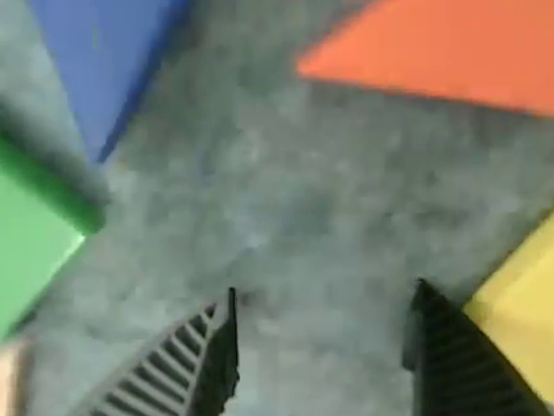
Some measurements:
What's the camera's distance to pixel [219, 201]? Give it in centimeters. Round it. 11 centimeters.
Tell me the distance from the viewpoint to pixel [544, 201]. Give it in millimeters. 105 millimeters.
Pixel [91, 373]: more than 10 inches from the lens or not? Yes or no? No.
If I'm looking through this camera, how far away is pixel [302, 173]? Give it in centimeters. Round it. 11 centimeters.
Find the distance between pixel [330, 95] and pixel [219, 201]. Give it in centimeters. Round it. 3 centimeters.
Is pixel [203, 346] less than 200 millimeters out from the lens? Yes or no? Yes.
